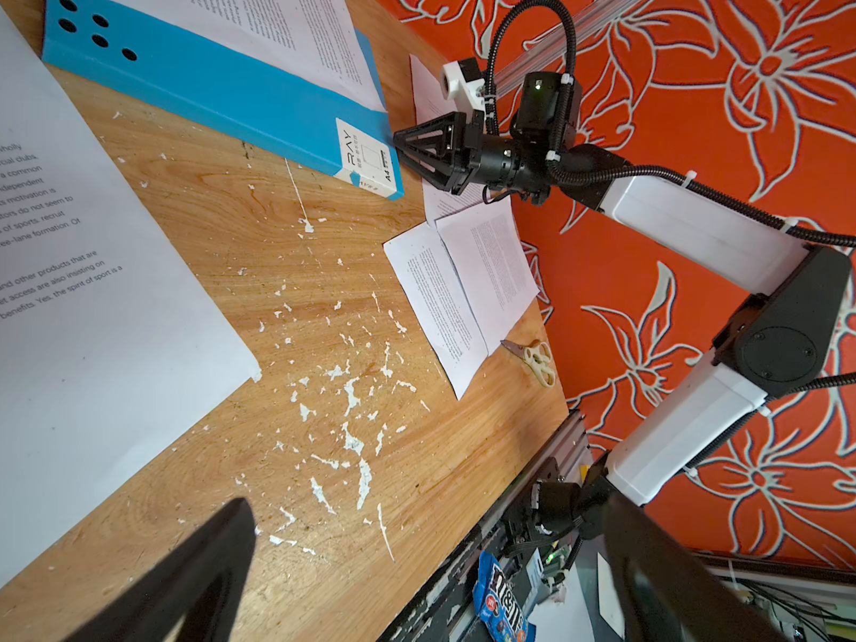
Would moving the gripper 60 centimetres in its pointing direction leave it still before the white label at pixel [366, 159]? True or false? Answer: False
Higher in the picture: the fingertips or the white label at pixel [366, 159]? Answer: The white label at pixel [366, 159]
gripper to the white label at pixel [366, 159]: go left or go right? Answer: Left
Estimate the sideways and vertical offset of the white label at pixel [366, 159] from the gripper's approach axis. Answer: Left: 6.2 centimetres and up: 4.7 centimetres
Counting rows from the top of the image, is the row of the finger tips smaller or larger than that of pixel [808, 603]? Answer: Smaller
